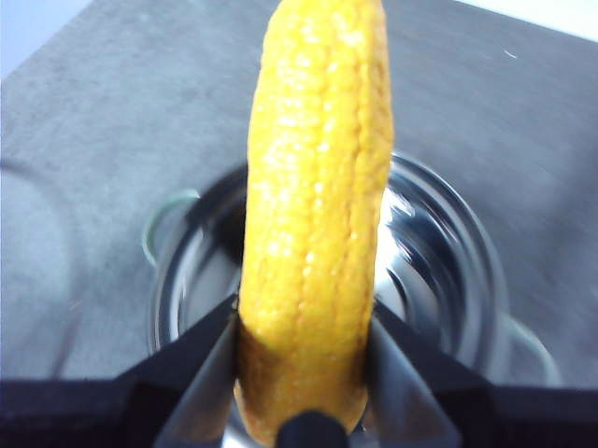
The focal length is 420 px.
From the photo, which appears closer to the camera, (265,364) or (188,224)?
(265,364)

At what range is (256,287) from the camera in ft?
0.334

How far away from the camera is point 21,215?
0.536m

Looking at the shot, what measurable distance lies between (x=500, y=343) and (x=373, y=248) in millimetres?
188

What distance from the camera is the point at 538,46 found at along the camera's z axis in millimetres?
495

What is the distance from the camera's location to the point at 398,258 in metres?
0.347

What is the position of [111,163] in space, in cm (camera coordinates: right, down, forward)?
(-25.1, -7.6, 54.5)

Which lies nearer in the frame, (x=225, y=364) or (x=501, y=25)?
(x=225, y=364)

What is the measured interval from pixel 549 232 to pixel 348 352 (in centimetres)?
37.0

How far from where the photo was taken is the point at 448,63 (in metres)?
0.511

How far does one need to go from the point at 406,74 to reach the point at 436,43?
0.059m

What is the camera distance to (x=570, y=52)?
483 mm

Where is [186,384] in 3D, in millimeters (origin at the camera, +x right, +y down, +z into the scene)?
(-22, 30, 79)

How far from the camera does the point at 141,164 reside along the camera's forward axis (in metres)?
0.536

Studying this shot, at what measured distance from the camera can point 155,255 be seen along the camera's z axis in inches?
13.06

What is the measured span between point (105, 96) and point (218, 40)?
18.0cm

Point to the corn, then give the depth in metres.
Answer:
(318,206), 0.096 metres

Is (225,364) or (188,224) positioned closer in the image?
(225,364)
